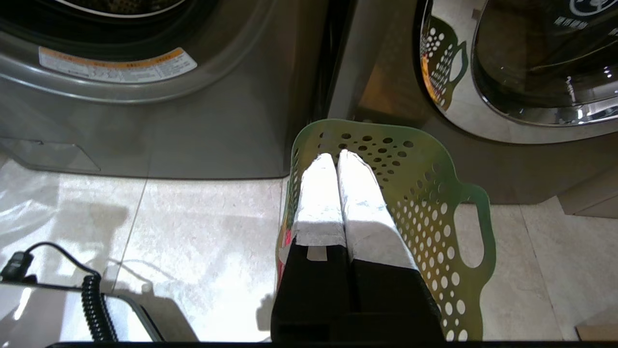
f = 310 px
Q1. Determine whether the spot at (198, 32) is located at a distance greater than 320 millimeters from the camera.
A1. Yes.

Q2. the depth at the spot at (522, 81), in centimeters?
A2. 49 centimeters.

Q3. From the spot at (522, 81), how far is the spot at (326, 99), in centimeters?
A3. 32 centimeters.

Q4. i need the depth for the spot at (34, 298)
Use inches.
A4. 18 inches.

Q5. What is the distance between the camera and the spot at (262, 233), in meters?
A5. 0.76 meters.

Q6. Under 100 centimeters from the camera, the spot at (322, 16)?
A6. Yes.

